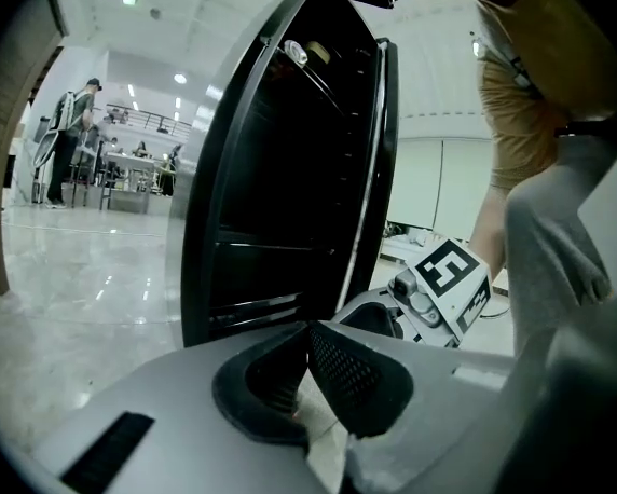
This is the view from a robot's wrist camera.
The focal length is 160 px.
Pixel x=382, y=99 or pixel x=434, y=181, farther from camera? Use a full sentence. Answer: Of pixel x=382, y=99 and pixel x=434, y=181, the one farther from the camera is pixel x=434, y=181.
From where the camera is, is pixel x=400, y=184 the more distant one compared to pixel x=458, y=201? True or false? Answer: true
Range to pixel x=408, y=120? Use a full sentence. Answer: Measured from the camera, pixel x=408, y=120 is 2.44m away.
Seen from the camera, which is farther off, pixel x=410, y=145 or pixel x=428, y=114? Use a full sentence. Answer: In this photo, of pixel x=410, y=145 and pixel x=428, y=114, the more distant one is pixel x=410, y=145.
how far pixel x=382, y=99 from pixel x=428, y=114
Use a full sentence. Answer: Pixel x=382, y=99 and pixel x=428, y=114 sit about 3.45m from each other.
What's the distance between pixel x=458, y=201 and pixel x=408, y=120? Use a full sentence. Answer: The real-world distance between pixel x=458, y=201 and pixel x=408, y=120 is approximately 1.88m.
